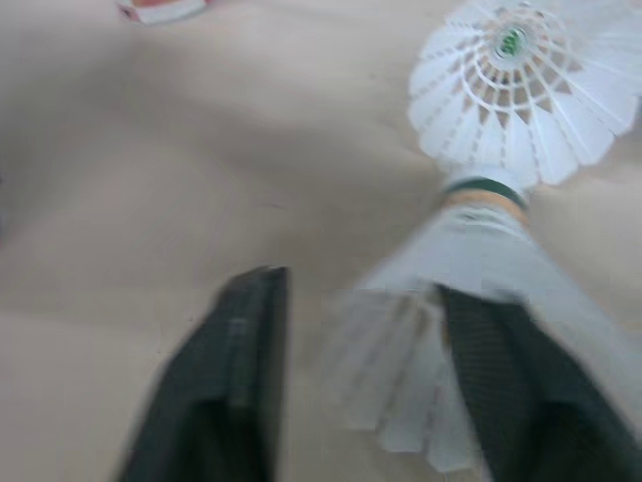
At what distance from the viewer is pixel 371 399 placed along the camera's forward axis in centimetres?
10.3

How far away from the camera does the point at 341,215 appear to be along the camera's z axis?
0.442 ft

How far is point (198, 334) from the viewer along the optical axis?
68 mm

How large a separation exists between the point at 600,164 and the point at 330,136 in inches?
3.85

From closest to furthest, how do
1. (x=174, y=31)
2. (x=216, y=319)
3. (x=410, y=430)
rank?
1. (x=216, y=319)
2. (x=410, y=430)
3. (x=174, y=31)

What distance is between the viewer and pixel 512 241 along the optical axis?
0.110m

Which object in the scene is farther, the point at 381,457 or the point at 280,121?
the point at 280,121

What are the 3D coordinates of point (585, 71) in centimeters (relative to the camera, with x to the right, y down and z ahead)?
(9.3, -6.0, 13.6)

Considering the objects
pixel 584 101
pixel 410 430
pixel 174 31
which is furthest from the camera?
pixel 174 31

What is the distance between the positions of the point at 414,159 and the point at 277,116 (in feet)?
0.203

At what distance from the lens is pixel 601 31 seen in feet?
0.447

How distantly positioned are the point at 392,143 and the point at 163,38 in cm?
15.3

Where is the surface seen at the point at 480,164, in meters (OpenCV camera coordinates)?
(0.061, -0.030, 0.149)

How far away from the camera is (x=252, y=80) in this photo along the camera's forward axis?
18.4cm

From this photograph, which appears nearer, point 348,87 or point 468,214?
point 468,214

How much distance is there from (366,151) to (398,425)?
9.9cm

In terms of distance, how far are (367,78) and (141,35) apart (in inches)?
5.59

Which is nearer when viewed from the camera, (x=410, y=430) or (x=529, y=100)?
(x=410, y=430)

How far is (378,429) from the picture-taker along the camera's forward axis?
0.097 m

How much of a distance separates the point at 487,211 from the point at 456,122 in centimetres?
4.6

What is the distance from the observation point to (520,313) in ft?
0.246

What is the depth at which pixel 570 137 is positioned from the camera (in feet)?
0.445

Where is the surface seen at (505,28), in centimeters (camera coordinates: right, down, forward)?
(6.9, -8.0, 14.5)
